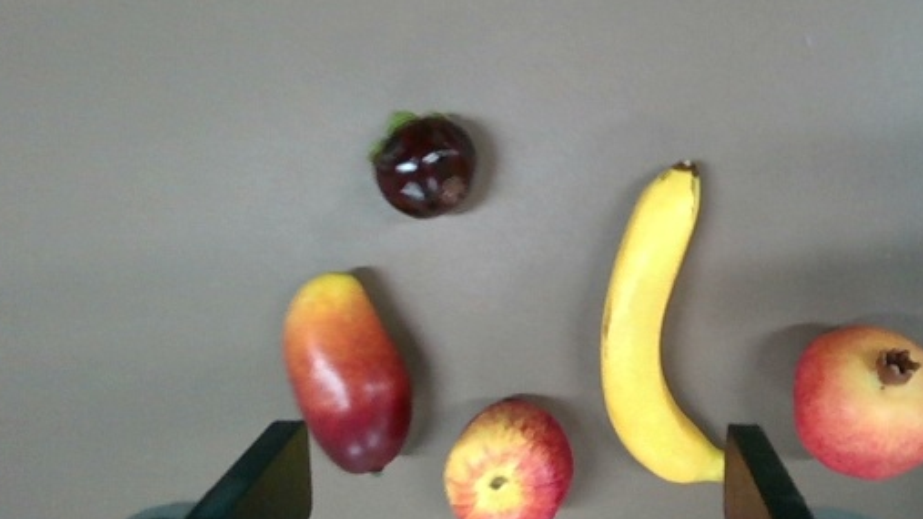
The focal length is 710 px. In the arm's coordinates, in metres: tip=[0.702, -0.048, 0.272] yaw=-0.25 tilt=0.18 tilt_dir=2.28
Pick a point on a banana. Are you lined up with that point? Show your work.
Banana: pixel (650, 325)
Going straight down, the gripper lands at: (606, 308)
Gap right in the image ≈ 0.025 m
Gap up in the image ≈ -0.009 m
Image right, in the arm's axes = (cos(yaw), sin(yaw)) = (cos(-0.25), sin(-0.25)) = (0.969, -0.247)
Image up, in the arm's axes = (-sin(yaw), cos(yaw)) = (0.247, 0.969)
Move = gap right × image right + gap up × image up = 0.025 × (0.969, -0.247) + (-0.009) × (0.247, 0.969) = (0.022, -0.015) m
New position = tip + move = (0.702, -0.048) + (0.022, -0.015) = (0.724, -0.063) m
Distance to move = √(0.022² + (-0.015)²) = 0.027 m
Lined up (within 0.02 m)? 0.027 ≥ 0.02, so no
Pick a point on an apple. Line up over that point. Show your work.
Apple: pixel (508, 470)
Going straight down, the gripper lands at: (606, 308)
Gap right in the image ≈ -0.052 m
Gap up in the image ≈ -0.084 m
Image right, in the arm's axes = (cos(yaw), sin(yaw)) = (cos(-0.25), sin(-0.25)) = (0.969, -0.247)
Image up, in the arm's axes = (-sin(yaw), cos(yaw)) = (0.247, 0.969)
Move = gap right × image right + gap up × image up = -0.052 × (0.969, -0.247) + (-0.084) × (0.247, 0.969) = (-0.071, -0.069) m
New position = tip + move = (0.702, -0.048) + (-0.071, -0.069) = (0.631, -0.117) m
Distance to move = √((-0.071)² + (-0.069)²) = 0.099 m
Lined up before moving (within 0.02 m)? 0.099 ≥ 0.02, so no
